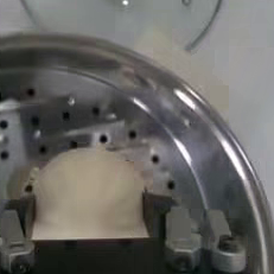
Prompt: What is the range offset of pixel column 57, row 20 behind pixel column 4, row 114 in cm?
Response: ~16.6 centimeters.

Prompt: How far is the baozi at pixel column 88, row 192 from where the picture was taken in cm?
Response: ~22.0 centimeters.

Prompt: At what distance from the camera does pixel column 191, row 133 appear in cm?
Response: ~28.7 centimeters.

